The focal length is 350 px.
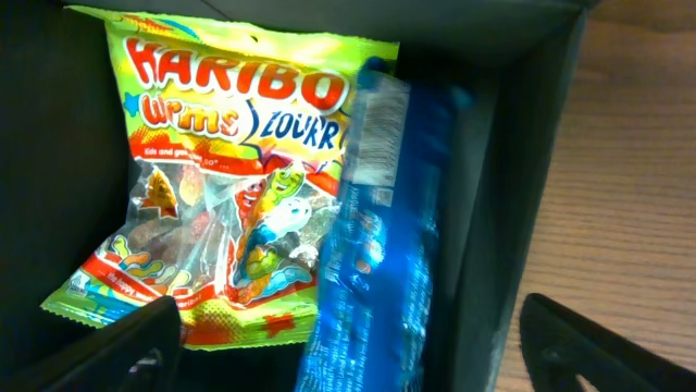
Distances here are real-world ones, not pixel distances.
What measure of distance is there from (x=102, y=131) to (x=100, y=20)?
0.052 metres

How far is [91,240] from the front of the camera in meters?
0.179

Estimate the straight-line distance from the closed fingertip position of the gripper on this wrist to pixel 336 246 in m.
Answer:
0.049

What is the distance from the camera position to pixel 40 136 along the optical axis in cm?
14.8

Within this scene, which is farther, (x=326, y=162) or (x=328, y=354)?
(x=326, y=162)

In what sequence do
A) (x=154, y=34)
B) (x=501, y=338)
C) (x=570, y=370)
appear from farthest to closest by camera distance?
1. (x=154, y=34)
2. (x=501, y=338)
3. (x=570, y=370)

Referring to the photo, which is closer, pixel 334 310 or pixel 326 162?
pixel 334 310

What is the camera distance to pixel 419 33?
124 millimetres

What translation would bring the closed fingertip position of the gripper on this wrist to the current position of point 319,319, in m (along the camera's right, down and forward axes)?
(-0.010, 0.016, 0.048)

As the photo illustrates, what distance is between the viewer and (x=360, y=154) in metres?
0.136

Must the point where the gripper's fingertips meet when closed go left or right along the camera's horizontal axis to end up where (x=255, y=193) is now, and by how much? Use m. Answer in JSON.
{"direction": "left", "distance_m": 0.042}

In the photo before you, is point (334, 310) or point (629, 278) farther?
point (629, 278)

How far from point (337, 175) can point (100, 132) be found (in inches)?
4.76

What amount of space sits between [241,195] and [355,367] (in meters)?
0.089

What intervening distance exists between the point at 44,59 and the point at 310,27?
11.2 centimetres

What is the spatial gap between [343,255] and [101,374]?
0.087 meters

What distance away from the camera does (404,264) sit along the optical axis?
0.135 metres

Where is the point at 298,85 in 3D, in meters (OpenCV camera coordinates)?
(-0.020, -0.047, 0.153)

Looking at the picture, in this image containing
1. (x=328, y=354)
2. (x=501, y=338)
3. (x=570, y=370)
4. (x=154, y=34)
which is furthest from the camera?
(x=154, y=34)

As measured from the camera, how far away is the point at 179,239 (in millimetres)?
173

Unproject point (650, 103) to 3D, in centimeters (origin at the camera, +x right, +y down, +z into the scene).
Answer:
(13.4, -4.0, 15.3)

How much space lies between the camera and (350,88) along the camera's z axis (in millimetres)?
153

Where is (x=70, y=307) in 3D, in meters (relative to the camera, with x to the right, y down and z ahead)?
(-0.128, 0.053, 0.163)

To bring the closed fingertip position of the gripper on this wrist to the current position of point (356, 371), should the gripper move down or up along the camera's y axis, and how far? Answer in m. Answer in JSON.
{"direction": "down", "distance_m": 0.035}

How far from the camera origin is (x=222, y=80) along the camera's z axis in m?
0.154

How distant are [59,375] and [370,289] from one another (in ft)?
0.319

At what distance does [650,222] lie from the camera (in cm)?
16.0
